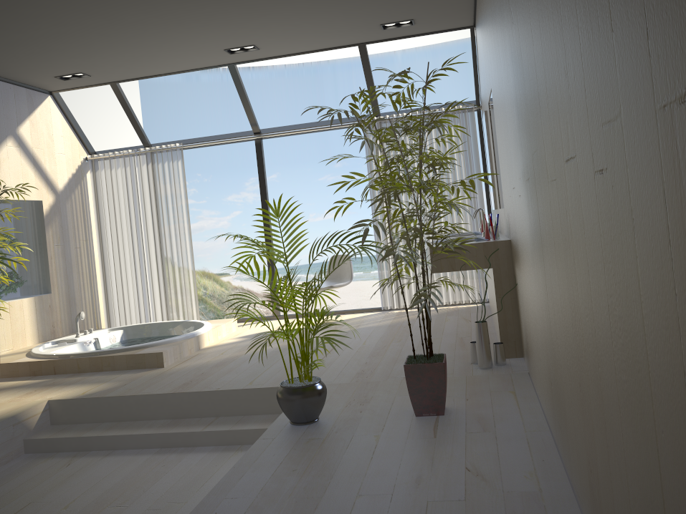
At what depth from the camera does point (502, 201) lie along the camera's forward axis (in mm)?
4713

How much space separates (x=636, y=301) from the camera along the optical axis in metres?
1.05

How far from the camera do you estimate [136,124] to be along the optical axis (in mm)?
7121

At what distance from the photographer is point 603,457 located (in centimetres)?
154

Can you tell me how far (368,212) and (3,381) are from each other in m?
12.7

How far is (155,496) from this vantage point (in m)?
3.25

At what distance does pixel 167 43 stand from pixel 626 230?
5.27 m

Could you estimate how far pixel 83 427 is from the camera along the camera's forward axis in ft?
14.1

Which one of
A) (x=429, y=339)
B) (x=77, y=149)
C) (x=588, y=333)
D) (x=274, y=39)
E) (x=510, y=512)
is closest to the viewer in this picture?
(x=588, y=333)

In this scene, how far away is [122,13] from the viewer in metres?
4.74

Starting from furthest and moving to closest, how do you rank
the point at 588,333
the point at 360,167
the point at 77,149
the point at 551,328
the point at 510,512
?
1. the point at 360,167
2. the point at 77,149
3. the point at 551,328
4. the point at 510,512
5. the point at 588,333

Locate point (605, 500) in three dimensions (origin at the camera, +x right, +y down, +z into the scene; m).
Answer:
(0.64, 0.60, 1.59)

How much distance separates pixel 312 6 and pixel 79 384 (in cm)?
342

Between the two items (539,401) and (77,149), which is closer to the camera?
(539,401)

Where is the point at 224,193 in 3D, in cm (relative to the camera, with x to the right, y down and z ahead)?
(-318, -170, 1692)

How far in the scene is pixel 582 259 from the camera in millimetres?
1517

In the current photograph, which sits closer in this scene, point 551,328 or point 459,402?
point 551,328

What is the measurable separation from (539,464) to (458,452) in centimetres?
34

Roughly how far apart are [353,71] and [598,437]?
16.4 meters

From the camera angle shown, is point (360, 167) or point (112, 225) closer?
point (112, 225)

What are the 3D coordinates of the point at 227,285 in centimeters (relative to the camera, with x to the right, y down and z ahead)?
(-307, 74, 1699)

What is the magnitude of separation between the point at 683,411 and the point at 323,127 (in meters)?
6.21

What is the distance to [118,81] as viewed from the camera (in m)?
6.68
